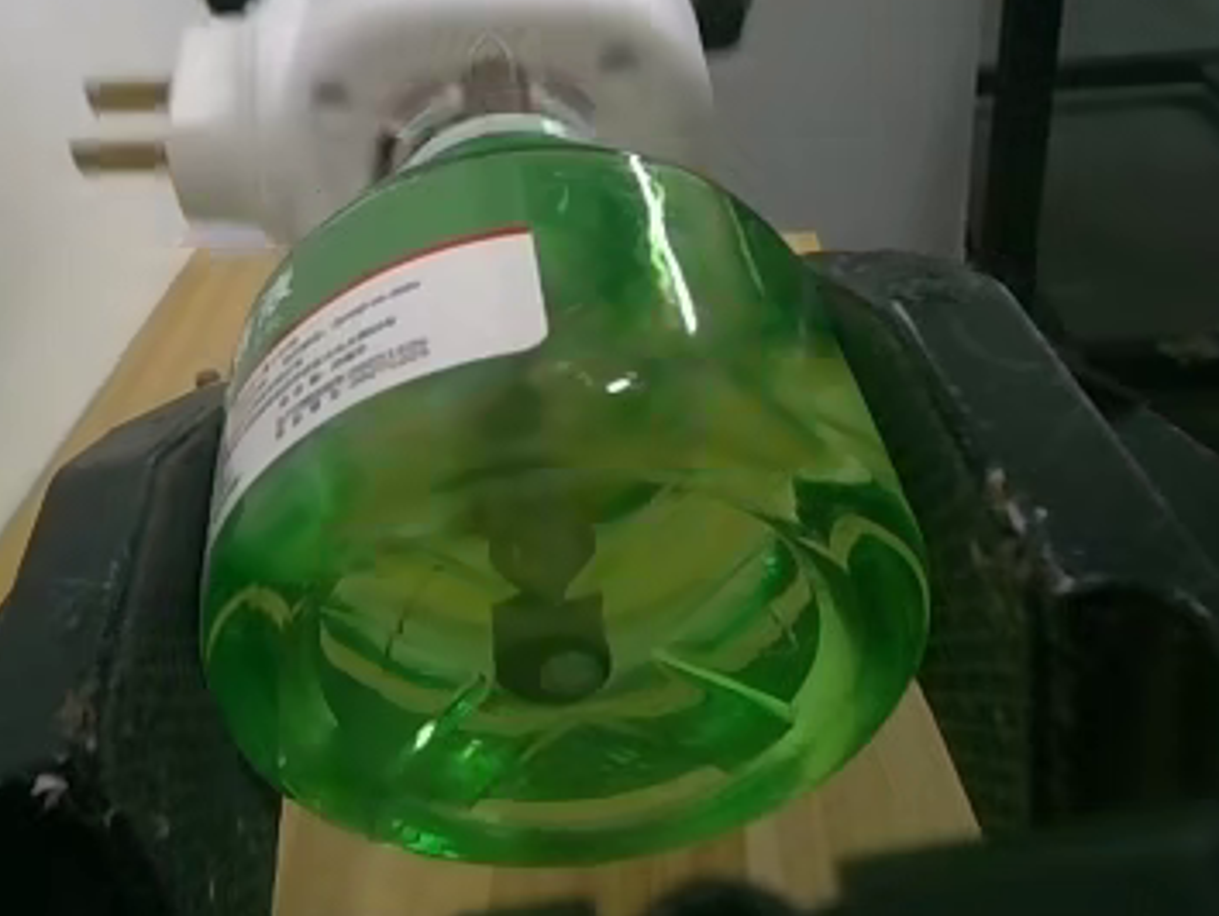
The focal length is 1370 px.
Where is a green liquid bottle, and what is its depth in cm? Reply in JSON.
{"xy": [563, 580], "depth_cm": 8.0}
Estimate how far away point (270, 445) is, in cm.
7.7
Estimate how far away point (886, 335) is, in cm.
8.2
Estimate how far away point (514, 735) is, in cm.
8.6
